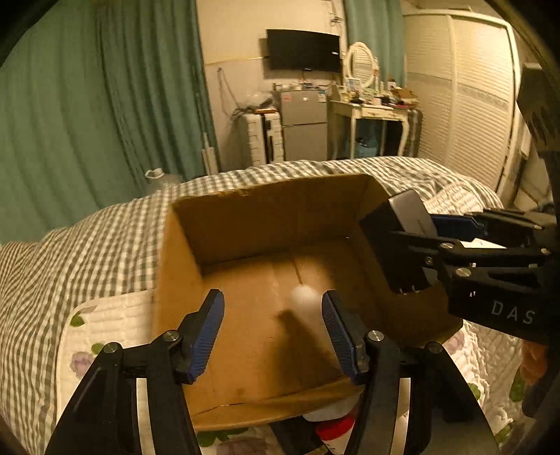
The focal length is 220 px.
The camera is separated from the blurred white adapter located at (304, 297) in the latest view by 0.239 meters.
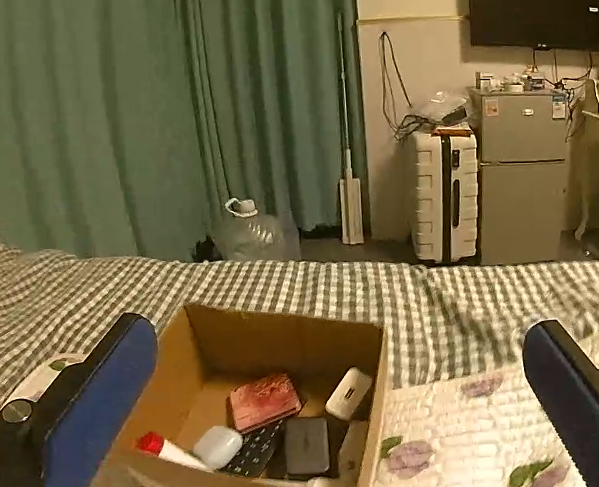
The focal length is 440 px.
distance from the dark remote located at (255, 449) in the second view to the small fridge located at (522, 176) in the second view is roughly 1.725 meters
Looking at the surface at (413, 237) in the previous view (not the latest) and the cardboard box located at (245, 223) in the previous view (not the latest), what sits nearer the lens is the surface at (413, 237) in the previous view (not the latest).
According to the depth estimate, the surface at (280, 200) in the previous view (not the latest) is 0.219 meters from the camera.
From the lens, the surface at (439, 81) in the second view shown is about 1.981 meters away.
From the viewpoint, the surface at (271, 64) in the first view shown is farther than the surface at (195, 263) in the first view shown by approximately 1.209 meters.
